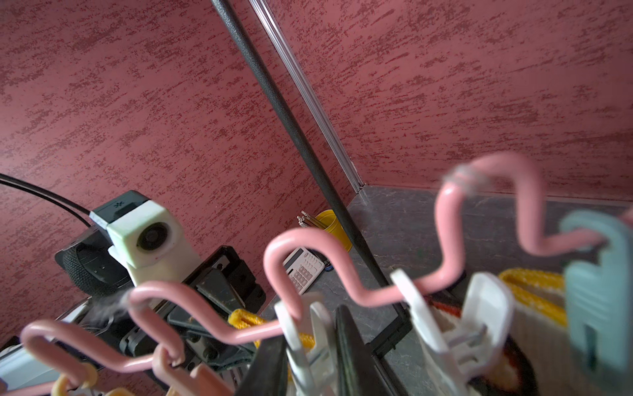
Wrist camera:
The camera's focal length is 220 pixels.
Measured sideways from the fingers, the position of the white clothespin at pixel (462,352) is 2.1 inches right.
